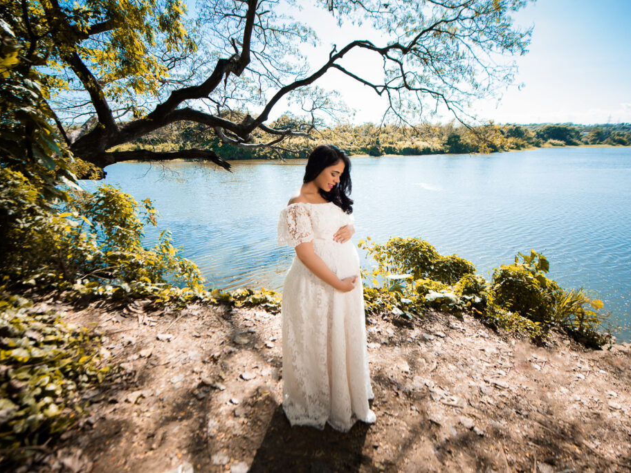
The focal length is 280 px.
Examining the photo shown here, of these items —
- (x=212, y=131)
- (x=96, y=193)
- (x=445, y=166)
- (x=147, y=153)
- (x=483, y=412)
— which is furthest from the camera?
(x=445, y=166)

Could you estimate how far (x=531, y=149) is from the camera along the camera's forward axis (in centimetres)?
7729

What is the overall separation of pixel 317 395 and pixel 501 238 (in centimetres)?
1146

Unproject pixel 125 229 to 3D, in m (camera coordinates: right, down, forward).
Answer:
(-3.13, -0.11, 4.68)

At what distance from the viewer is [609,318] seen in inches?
234

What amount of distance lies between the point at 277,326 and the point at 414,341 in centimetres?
172

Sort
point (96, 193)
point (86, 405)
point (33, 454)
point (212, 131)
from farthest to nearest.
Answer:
point (212, 131) > point (96, 193) > point (86, 405) > point (33, 454)

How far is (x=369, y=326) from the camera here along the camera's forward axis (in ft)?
12.0

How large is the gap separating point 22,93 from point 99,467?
144 inches

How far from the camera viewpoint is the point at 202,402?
231 cm

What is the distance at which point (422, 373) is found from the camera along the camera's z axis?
9.52 ft

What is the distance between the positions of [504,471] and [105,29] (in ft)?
26.9

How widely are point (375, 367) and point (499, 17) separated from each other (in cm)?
870

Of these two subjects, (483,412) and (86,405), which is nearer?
(86,405)

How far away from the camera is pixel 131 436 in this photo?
6.29 feet

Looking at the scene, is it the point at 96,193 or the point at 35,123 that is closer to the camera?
the point at 35,123

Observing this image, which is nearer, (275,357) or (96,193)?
(275,357)

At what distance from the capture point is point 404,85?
29.0ft

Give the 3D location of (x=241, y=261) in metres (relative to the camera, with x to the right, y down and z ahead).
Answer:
(-2.36, 0.81, 9.06)

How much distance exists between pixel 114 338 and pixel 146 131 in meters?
6.16

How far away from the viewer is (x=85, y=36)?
15.1 feet

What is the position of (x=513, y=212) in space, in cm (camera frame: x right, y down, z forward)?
(1058, -127, 1478)

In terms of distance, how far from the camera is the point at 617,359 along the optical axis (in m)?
3.75
